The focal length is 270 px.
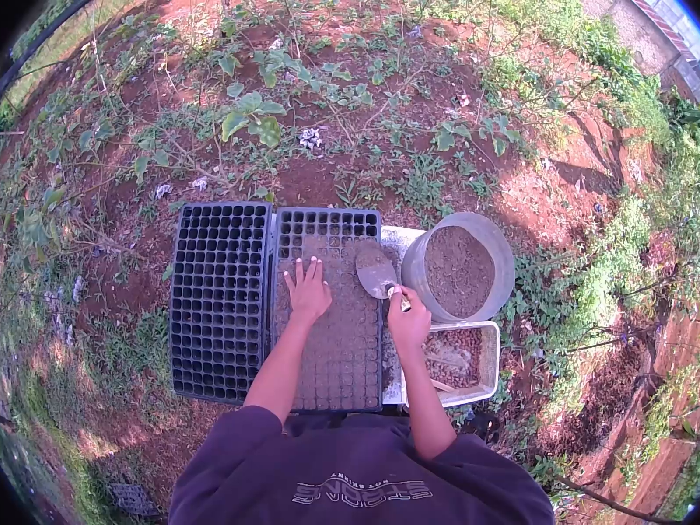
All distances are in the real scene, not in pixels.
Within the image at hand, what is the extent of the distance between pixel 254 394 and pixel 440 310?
0.424 meters

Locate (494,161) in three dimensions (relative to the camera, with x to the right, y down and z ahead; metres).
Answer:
(1.091, -0.769, 1.718)

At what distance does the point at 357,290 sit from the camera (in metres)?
0.667

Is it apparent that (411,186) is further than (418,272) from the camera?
Yes

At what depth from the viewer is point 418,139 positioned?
169.0 centimetres

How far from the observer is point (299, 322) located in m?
0.488

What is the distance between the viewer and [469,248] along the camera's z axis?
2.149 feet

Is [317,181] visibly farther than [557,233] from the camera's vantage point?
No

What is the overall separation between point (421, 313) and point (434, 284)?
0.167m

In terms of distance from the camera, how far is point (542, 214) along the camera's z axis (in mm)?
1746

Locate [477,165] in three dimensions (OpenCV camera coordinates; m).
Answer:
(0.906, -0.699, 1.674)

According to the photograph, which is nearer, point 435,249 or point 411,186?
point 435,249

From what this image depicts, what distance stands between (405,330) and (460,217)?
30.7 cm

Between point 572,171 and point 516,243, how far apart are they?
1.443 metres

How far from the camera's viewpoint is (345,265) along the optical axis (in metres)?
0.675

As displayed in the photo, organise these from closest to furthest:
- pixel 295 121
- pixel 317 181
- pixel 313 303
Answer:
pixel 313 303 < pixel 317 181 < pixel 295 121

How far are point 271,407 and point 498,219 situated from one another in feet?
5.893

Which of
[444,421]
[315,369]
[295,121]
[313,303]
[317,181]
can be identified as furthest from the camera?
[295,121]

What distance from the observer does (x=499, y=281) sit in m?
0.601

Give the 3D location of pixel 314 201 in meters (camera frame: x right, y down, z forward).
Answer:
(-0.195, -0.337, 1.453)

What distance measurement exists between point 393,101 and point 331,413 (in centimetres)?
88.6

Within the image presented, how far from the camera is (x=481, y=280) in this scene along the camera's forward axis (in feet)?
2.088

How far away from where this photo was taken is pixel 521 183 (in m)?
1.763
